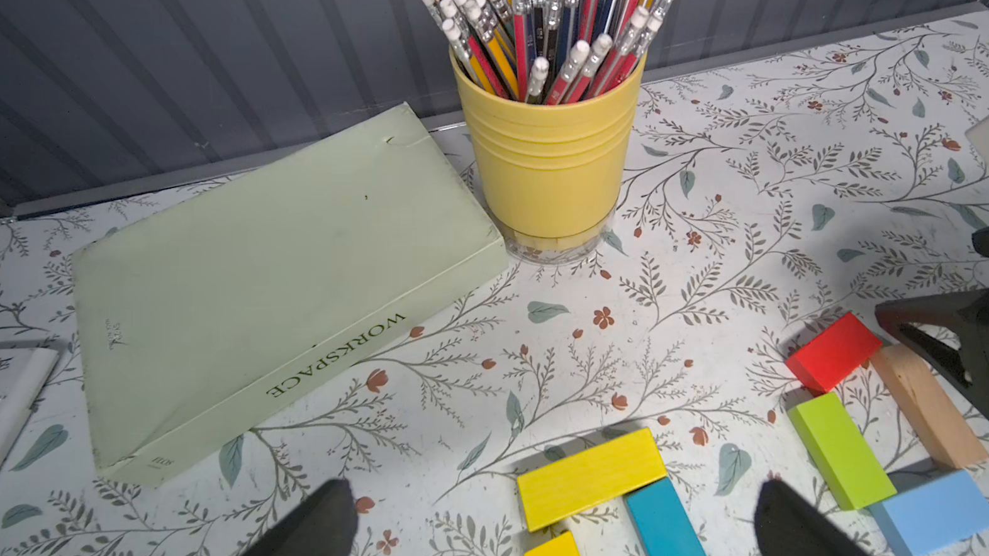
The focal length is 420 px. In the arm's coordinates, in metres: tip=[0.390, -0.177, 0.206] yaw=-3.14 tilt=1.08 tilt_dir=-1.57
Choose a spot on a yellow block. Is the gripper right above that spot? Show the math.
Yellow block: at (618, 467)
Where the gripper would land: (551, 543)
Error right in the image ~ 0.041 m
Error up in the image ~ 0.038 m
Image right, in the arm's axes = (cos(yaw), sin(yaw)) = (cos(-3.14), sin(-3.14)) = (-1.000, -0.002)
Image up, in the arm's axes = (-sin(yaw), cos(yaw)) = (0.002, -1.000)
Move = error right * image right + error up * image up = 0.041 * (-1.000, -0.002) + 0.038 * (0.002, -1.000) = (-0.041, -0.038) m
Target = tip + move = (0.390, -0.177) + (-0.041, -0.038) = (0.349, -0.215) m
Distance to move = sqrt((-0.041)**2 + (-0.038)**2) = 0.056 m
Lined up (within 0.02 m)? 0.056 >= 0.02, so no
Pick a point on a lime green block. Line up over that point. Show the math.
Lime green block: at (836, 445)
Where the gripper would land: (551, 543)
Error right in the image ~ 0.179 m
Error up in the image ~ 0.049 m
Image right, in the arm's axes = (cos(yaw), sin(yaw)) = (cos(-3.14), sin(-3.14)) = (-1.000, -0.002)
Image up, in the arm's axes = (-sin(yaw), cos(yaw)) = (0.002, -1.000)
Move = error right * image right + error up * image up = 0.179 * (-1.000, -0.002) + 0.049 * (0.002, -1.000) = (-0.179, -0.049) m
Target = tip + move = (0.390, -0.177) + (-0.179, -0.049) = (0.211, -0.226) m
Distance to move = sqrt((-0.179)**2 + (-0.049)**2) = 0.186 m
Lined up before moving (within 0.02 m)? 0.186 >= 0.02, so no
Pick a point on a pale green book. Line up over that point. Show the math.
Pale green book: at (253, 288)
Where the gripper would land: (551, 543)
Error right in the image ~ -0.211 m
Error up in the image ~ 0.141 m
Image right, in the arm's axes = (cos(yaw), sin(yaw)) = (cos(-3.14), sin(-3.14)) = (-1.000, -0.002)
Image up, in the arm's axes = (-sin(yaw), cos(yaw)) = (0.002, -1.000)
Move = error right * image right + error up * image up = -0.211 * (-1.000, -0.002) + 0.141 * (0.002, -1.000) = (0.211, -0.141) m
Target = tip + move = (0.390, -0.177) + (0.211, -0.141) = (0.601, -0.318) m
Distance to move = sqrt(0.211**2 + (-0.141)**2) = 0.254 m
Lined up before moving (within 0.02 m)? 0.254 >= 0.02, so no
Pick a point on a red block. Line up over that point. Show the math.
Red block: at (844, 346)
Where the gripper would land: (551, 543)
Error right in the image ~ 0.206 m
Error up in the image ~ 0.111 m
Image right, in the arm's axes = (cos(yaw), sin(yaw)) = (cos(-3.14), sin(-3.14)) = (-1.000, -0.002)
Image up, in the arm's axes = (-sin(yaw), cos(yaw)) = (0.002, -1.000)
Move = error right * image right + error up * image up = 0.206 * (-1.000, -0.002) + 0.111 * (0.002, -1.000) = (-0.206, -0.111) m
Target = tip + move = (0.390, -0.177) + (-0.206, -0.111) = (0.184, -0.288) m
Distance to move = sqrt((-0.206)**2 + (-0.111)**2) = 0.234 m
Lined up before moving (within 0.02 m)? 0.234 >= 0.02, so no
